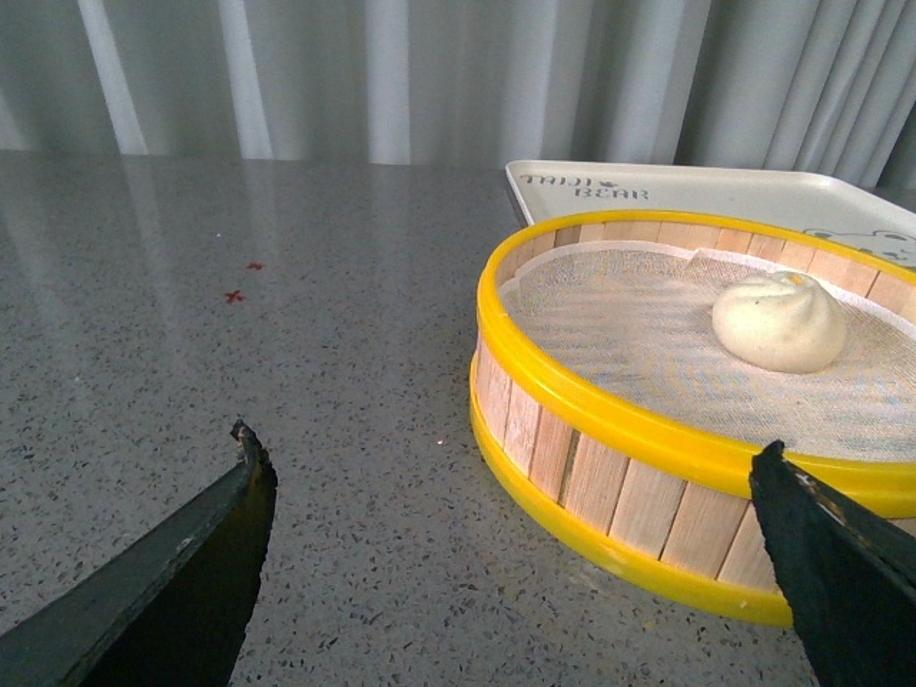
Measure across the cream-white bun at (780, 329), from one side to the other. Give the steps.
Actual size ≈ 4.8 cm
Edges: (780, 272), (780, 371)
Apparent size = 371 - 272 = 99 px
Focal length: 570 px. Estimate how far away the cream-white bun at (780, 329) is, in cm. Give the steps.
Depth = focal length · actual size / apparent size = 570 · 4.8 / 99 = 27.6 cm
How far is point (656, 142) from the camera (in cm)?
66.0
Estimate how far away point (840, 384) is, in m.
0.260
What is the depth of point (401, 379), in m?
0.295
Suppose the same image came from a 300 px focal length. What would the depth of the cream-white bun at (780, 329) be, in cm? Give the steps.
Depth = focal length · actual size / apparent size = 300 · 4.8 / 99 = 14.5 cm
